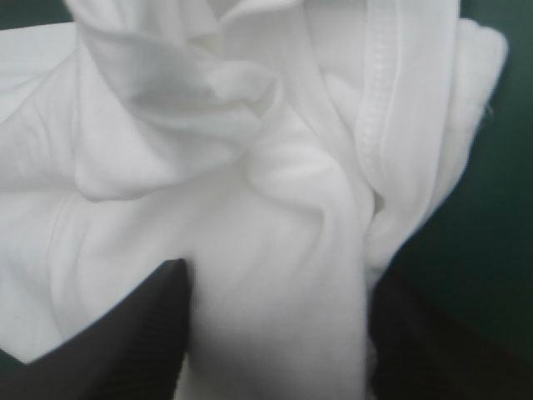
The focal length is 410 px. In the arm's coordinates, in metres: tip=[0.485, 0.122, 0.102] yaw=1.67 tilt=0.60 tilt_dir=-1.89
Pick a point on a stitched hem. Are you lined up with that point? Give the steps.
Stitched hem: at (379, 108)
Spot straight below the gripper: (270, 288)
Gap right in the picture ≈ 0.027 m
Gap up in the picture ≈ 0.053 m
Picture right, in the arm's axes = (cos(yaw), sin(yaw)) = (cos(1.67), sin(1.67)) = (-0.099, 0.995)
Picture up, in the arm's axes = (-sin(yaw), cos(yaw)) = (-0.995, -0.099)
Move = gap right × picture right + gap up × picture up = 0.027 × (-0.099, 0.995) + 0.053 × (-0.995, -0.099) = (-0.055, 0.022) m
Goal = tip + move = (0.485, 0.122) + (-0.055, 0.022) = (0.430, 0.144) m
Distance to move = √((-0.055)² + 0.022²) = 0.059 m
Lined up (within 0.02 m)? 0.059 ≥ 0.02, so no
